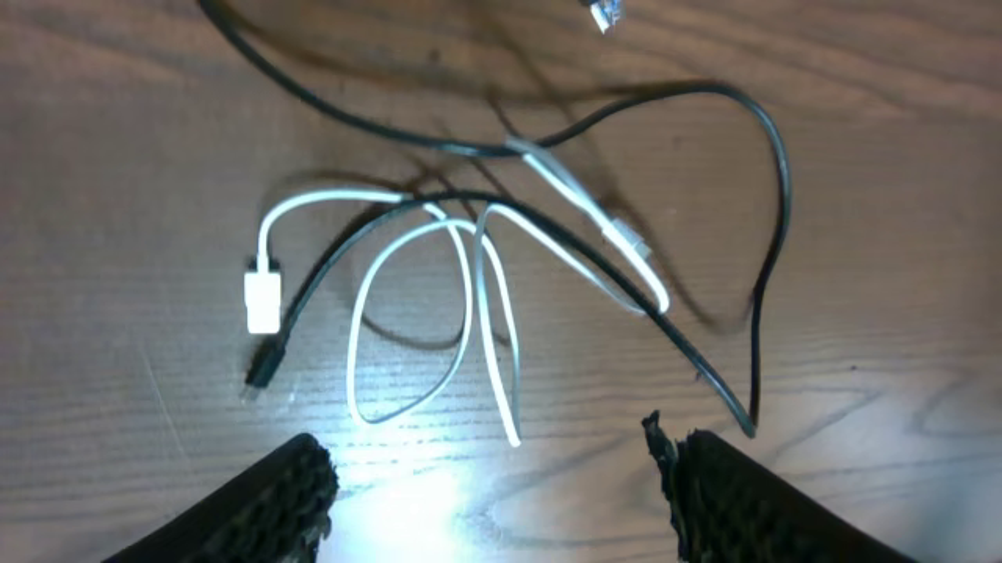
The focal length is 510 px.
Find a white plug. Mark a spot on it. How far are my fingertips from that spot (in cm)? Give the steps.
Where the fingertips would meet: pixel (499, 461), depth ≈ 9.5 cm
White plug: pixel (262, 282), depth ≈ 20.9 cm
Ahead = object depth - fingertip depth = 20.9 - 9.5 = 11.4 cm
Right of the fingertips ≈ -9.9 cm
Down from the fingertips ≈ -3.4 cm
Total distance = √(ahead² + right² + down²) = √(11.4² + (-9.9)² + (-3.4)²) = 15.5 cm
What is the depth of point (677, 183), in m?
0.260
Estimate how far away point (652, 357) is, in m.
0.284
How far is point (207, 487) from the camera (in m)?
0.228
